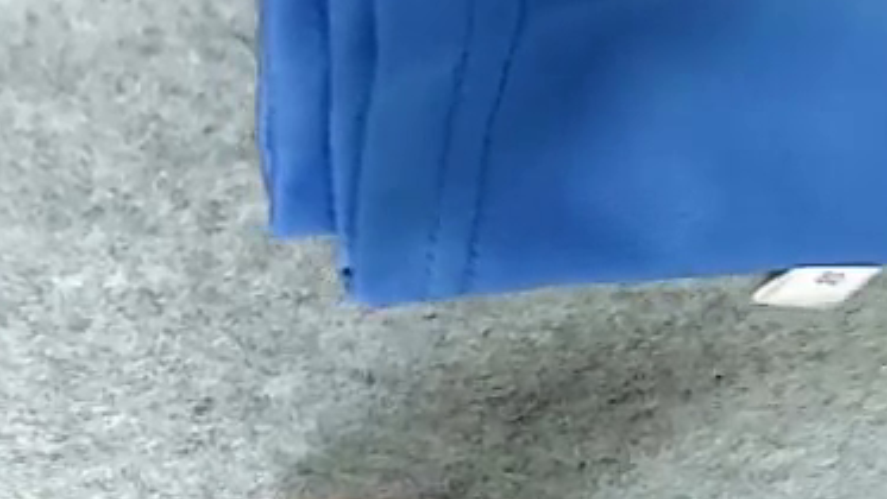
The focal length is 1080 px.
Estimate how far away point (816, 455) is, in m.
0.22
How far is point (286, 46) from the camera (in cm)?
12.4
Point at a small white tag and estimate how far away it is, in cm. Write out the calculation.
Location: (812, 288)
Endpoints: (759, 287), (859, 287)
Size in the image = 859 - 759 = 100 px
True size ~ 1.7 cm
Depth = focal length * true size / size in the image = 1080 * 1.7 / 100 = 18.4 cm
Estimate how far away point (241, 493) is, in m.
0.20
